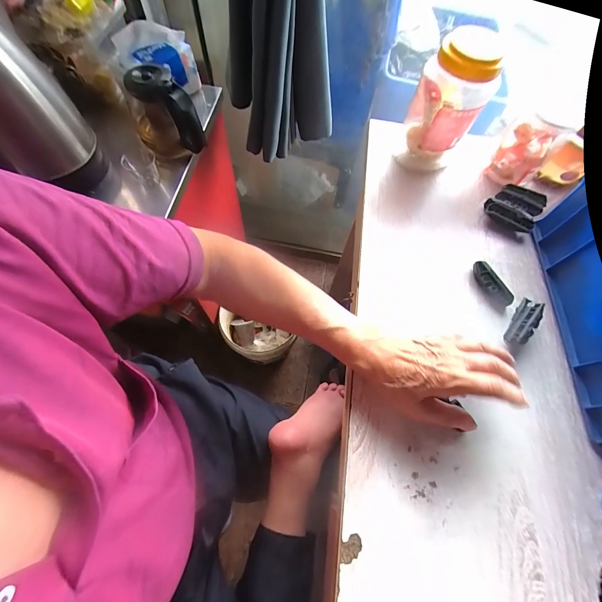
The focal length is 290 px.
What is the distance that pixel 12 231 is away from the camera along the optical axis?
175mm

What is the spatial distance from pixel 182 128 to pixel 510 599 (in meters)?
0.792

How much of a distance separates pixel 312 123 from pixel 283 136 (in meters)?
0.067

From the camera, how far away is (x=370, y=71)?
798 mm

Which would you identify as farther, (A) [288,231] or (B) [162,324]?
(A) [288,231]

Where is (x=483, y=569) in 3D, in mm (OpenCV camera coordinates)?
(180, 265, 287)

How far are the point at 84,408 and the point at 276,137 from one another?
55.2 centimetres

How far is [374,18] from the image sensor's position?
2.147 ft

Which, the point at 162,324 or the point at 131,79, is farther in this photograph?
the point at 162,324

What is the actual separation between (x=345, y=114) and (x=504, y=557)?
104.1 cm

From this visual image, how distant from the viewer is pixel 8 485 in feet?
0.540

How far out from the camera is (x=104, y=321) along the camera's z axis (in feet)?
0.875

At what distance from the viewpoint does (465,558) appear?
0.290 metres

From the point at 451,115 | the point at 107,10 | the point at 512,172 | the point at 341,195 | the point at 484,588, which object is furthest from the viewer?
the point at 341,195

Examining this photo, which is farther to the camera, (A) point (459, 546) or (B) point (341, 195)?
(B) point (341, 195)

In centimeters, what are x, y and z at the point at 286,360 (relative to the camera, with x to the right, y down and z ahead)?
(-5.7, 23.6, 115.3)

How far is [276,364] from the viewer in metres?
1.153

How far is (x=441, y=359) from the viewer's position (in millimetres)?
301

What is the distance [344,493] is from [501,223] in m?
0.455

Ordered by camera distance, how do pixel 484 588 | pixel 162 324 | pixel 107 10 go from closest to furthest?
pixel 484 588, pixel 107 10, pixel 162 324

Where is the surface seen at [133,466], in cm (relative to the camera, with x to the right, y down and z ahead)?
(-16.1, 16.0, 28.1)

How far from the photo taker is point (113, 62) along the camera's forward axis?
0.589m

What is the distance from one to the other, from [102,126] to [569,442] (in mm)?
968
